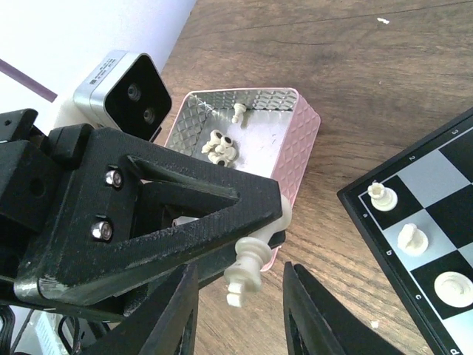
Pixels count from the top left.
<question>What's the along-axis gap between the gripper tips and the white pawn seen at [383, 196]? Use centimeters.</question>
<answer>It's 10.7 centimeters.</answer>
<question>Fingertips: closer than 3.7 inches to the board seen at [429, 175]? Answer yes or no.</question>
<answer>No.</answer>
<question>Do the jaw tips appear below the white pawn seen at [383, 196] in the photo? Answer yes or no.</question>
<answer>Yes.</answer>
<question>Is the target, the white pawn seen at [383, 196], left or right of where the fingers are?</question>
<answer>Hmm, right.</answer>
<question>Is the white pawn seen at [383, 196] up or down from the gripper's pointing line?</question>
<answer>Shift down.</answer>
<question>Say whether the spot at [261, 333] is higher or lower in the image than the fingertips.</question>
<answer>In the image, the spot at [261, 333] appears lower than the fingertips.</answer>
